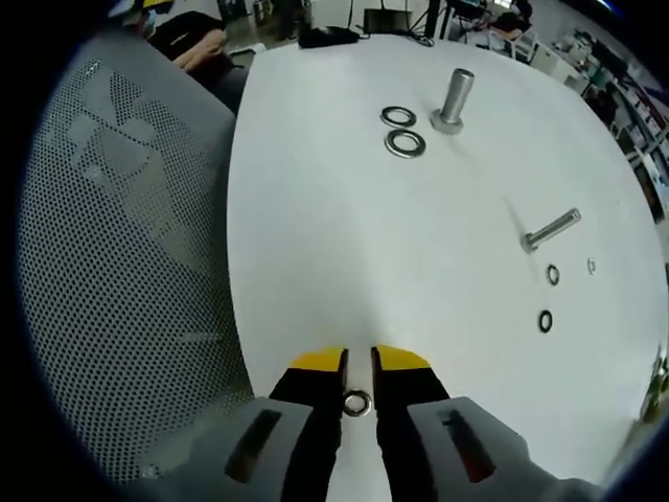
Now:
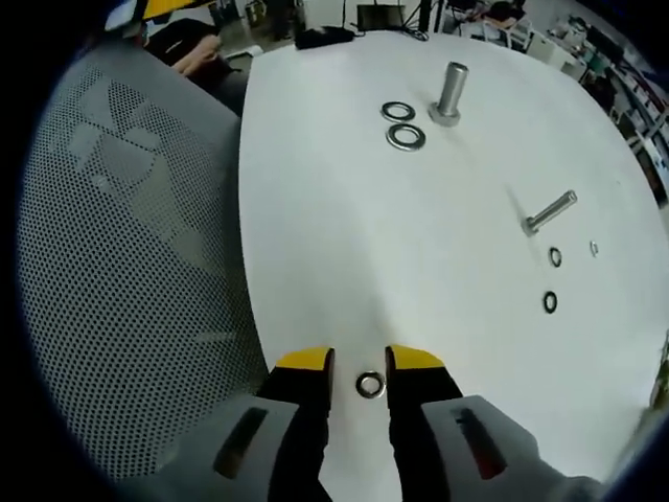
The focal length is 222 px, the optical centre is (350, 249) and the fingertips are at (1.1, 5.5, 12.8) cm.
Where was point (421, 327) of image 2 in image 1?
[415, 335]
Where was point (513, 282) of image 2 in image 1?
[510, 300]
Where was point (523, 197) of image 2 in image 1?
[523, 211]
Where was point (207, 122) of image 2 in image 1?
[204, 119]
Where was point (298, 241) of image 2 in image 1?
[287, 244]
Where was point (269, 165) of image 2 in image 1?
[262, 165]
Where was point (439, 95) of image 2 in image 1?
[442, 102]
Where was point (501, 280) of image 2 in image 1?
[497, 297]
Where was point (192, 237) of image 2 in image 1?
[182, 235]
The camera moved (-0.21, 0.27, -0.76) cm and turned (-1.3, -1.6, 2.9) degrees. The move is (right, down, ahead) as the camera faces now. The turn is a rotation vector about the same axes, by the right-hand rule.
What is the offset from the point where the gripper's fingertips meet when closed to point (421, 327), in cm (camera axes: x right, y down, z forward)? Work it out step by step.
In image 1: (415, 335)
Lens distortion: small
Without the rotation = (415, 335) rotated by (1.3, 1.6, -2.9) degrees = (425, 326)
Shift in x = 425 - 421 = 4 px, too small to triangulate
Estimated depth ≈ 13.2 cm
Right of the camera ≈ 4.6 cm
Down from the camera ≈ 5.0 cm
Offset = (right, down, depth) - fingertips = (4.6, 5.0, 13.2) - (1.1, 5.5, 12.8) = (3.5, -0.5, 0.4) cm
Between the fingers? maybe
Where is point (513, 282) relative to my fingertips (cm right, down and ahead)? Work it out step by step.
In image 1: (510, 300)
Lens distortion: too large to triangulate
Estimated depth ≈ 13.4 cm
Right of the camera ≈ 12.4 cm
Down from the camera ≈ 2.5 cm
Offset = (right, down, depth) - fingertips = (12.4, 2.5, 13.4) - (1.1, 5.5, 12.8) = (11.3, -3.0, 0.6) cm
Between the fingers? no
